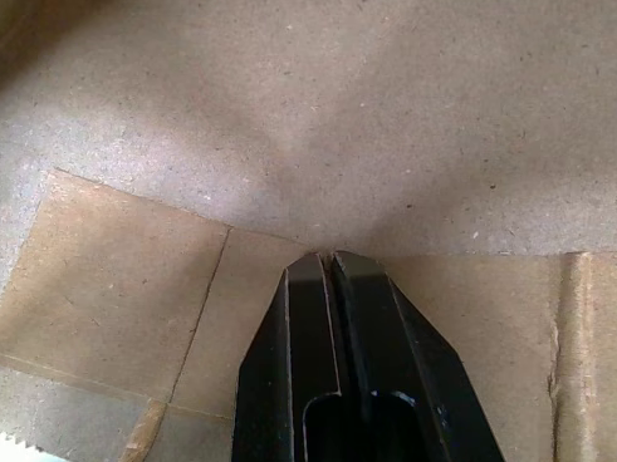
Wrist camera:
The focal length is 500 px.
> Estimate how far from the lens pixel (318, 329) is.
0.073 meters.
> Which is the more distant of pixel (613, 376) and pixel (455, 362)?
Pixel (613, 376).
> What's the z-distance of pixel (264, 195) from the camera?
0.106 meters.
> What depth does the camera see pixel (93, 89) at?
0.105 meters.
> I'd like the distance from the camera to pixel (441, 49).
0.110 meters.
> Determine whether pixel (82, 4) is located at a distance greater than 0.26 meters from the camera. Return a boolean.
False
